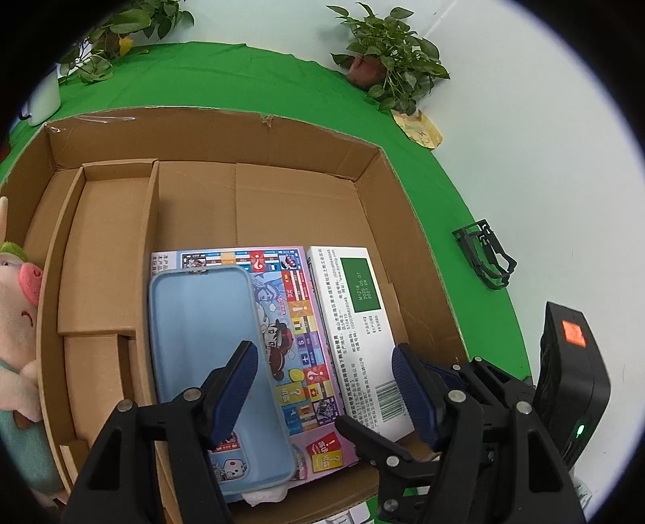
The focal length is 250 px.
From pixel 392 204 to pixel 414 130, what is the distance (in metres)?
0.600

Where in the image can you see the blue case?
(210, 354)

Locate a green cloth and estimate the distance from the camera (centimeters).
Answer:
[281, 80], 48.1 centimeters

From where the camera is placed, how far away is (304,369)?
0.169 m

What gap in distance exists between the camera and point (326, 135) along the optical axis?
0.265 meters

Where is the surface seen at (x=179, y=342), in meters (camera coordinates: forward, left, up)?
(0.136, 0.094, -0.041)

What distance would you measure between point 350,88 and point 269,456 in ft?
3.098

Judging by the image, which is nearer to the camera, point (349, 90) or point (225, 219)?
point (225, 219)

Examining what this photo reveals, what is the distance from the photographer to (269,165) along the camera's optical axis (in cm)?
28.7

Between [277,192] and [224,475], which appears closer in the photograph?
[224,475]

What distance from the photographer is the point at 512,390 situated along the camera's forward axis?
0.444ft

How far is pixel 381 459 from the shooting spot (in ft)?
0.359

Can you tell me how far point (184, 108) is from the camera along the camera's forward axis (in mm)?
180

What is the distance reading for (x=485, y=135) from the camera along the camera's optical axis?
19.44 inches

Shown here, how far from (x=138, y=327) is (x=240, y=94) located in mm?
484

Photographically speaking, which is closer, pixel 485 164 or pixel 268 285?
pixel 268 285

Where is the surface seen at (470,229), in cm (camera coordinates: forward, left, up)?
(48.8, -32.9, 11.3)

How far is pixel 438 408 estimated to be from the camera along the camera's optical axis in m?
0.067

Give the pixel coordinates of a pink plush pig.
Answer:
(16, 321)

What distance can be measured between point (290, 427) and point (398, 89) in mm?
912
